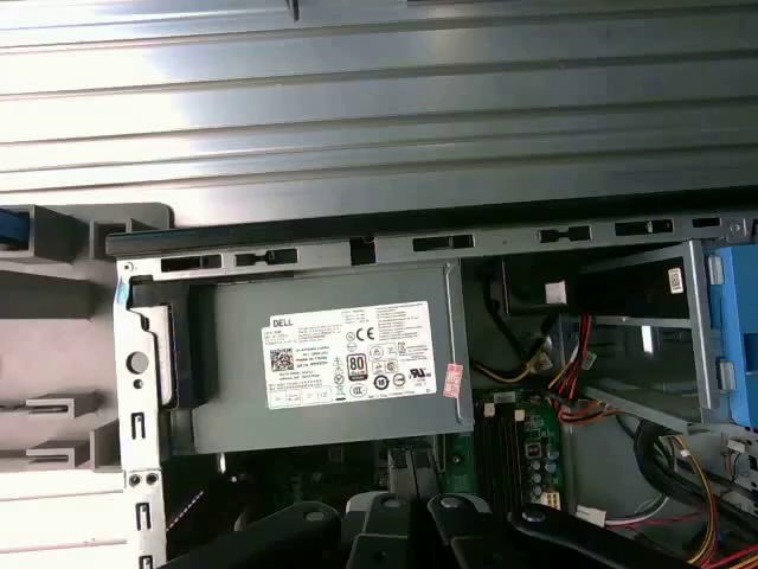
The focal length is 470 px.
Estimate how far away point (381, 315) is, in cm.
21.7
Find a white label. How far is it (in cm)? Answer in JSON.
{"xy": [367, 352], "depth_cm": 21.6}
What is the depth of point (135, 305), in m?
0.203
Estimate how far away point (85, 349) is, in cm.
36.5
